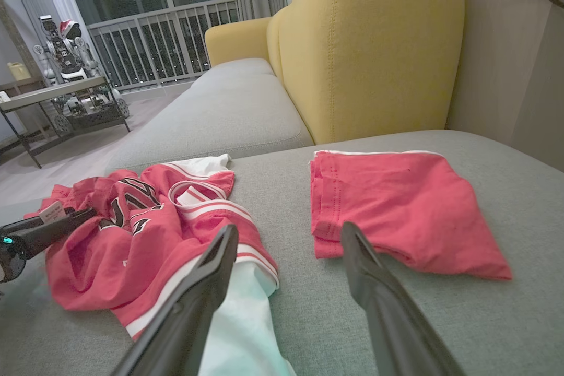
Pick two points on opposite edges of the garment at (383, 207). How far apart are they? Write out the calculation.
True span ≈ 15.1 cm
Opposite edges: (311, 200), (482, 217)
Span in pixels = sqrt((482 - 311)^2 + (217 - 200)^2) = 172 px
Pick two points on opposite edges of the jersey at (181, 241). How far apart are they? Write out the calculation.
True span ≈ 19.2 cm
Opposite edges: (48, 273), (254, 224)
Span in pixels = sqrt((254 - 48)^2 + (273 - 224)^2) = 212 px
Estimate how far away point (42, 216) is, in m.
0.27
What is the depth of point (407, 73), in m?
0.53
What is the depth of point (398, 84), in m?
0.54
